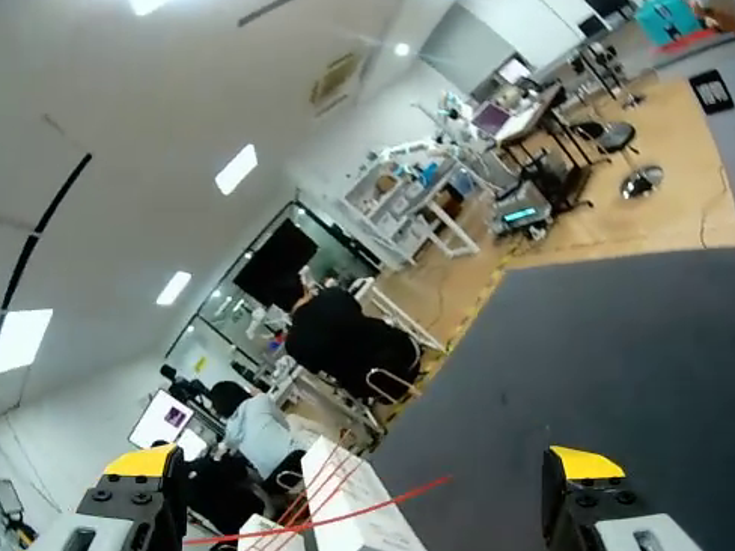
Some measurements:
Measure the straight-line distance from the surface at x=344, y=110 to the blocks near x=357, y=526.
About 5458 mm.
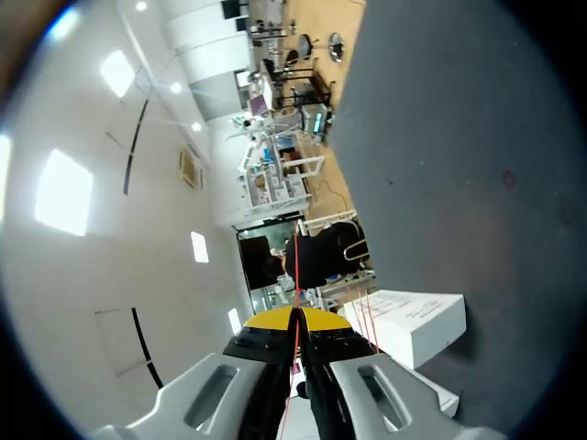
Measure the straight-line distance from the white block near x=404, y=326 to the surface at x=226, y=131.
About 5940 mm.
